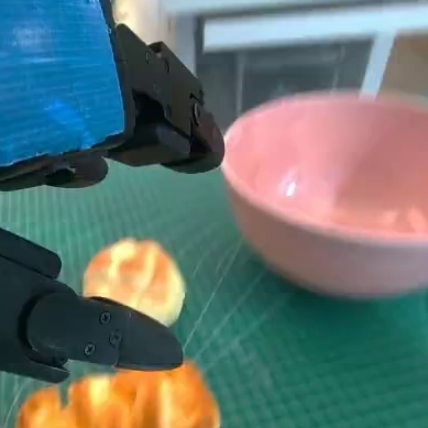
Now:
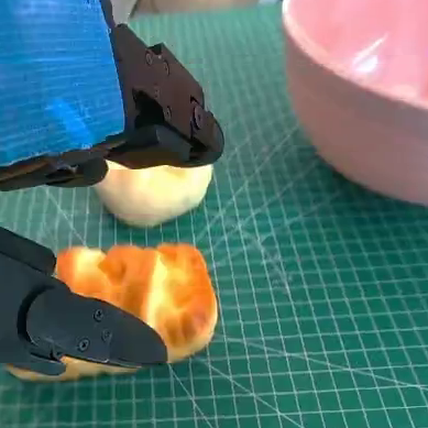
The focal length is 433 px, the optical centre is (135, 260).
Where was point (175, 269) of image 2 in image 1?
[177, 383]
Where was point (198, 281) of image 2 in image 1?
[198, 389]
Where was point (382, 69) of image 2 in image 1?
[299, 190]
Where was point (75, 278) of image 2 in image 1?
[98, 403]
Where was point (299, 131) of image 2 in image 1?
[246, 244]
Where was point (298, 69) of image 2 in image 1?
[243, 207]
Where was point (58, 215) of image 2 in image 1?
hidden
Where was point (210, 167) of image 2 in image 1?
[184, 286]
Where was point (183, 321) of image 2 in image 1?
out of view
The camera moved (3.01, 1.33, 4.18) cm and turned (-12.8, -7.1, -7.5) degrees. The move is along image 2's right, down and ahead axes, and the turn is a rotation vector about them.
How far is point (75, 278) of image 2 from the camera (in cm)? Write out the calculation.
Match in image 1: (98, 403)
Lens distortion: small
Without the rotation = (98, 403) rotated by (12.8, 7.1, 7.5) degrees = (141, 299)
Shift in x = 141 − 75 = 66 px
Pixels from centre = 141 − 135 = 6 px
Depth = (focal length × move right − pixels from centre × move ahead) / shift = (433 × 3.01 − 6 × 4.18) / 66 = (1303.33 − 25.08) / 66 = 1278.25 / 66 = 19.4 cm
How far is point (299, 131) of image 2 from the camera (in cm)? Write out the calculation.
Match in image 1: (246, 244)
Lens distortion: small
Without the rotation = (246, 244) rotated by (12.8, 7.1, 7.5) degrees = (318, 162)
Shift in y = 162 − 131 = 31 px
Pixels from centre = 162 − 260 = -98 px
Depth = (focal length × move down − pixels from centre × move ahead) / shift = (433 × 1.33 − (-98) × 4.18) / 31 = (575.89 − (-409.64)) / 31 = 985.53 / 31 = 31.8 cm
